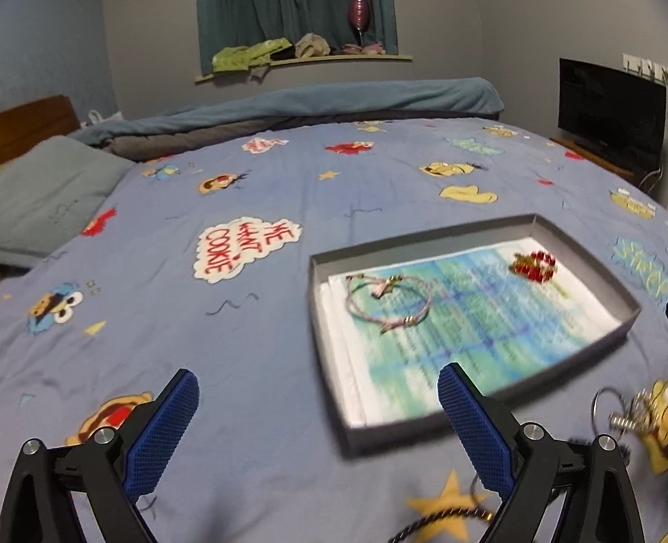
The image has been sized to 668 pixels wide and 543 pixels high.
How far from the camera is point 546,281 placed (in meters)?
0.273

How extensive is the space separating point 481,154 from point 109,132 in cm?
134.0

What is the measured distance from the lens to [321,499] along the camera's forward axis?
14.6cm

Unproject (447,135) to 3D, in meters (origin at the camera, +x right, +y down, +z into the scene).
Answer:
(0.351, -0.418, 0.819)

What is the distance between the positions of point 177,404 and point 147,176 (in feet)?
2.900

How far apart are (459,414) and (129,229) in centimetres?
59.5

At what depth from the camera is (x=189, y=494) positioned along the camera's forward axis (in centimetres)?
14.1

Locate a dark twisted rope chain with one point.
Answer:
[438,523]

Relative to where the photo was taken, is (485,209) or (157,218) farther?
(157,218)

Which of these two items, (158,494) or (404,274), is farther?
(404,274)

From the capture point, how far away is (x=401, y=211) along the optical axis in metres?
0.427

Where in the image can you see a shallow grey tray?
(418, 244)

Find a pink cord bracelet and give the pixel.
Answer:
(386, 301)

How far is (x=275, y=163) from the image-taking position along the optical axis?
2.266 ft

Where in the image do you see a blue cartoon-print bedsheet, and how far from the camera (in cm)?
(270, 315), 28.4 cm

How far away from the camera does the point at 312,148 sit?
0.780m

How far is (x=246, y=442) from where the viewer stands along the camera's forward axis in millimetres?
181

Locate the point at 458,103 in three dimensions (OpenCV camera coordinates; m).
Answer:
(0.521, -0.698, 1.044)

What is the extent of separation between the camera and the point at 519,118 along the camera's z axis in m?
1.669

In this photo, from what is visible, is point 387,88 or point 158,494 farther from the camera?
point 387,88

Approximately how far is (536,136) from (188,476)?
1233mm
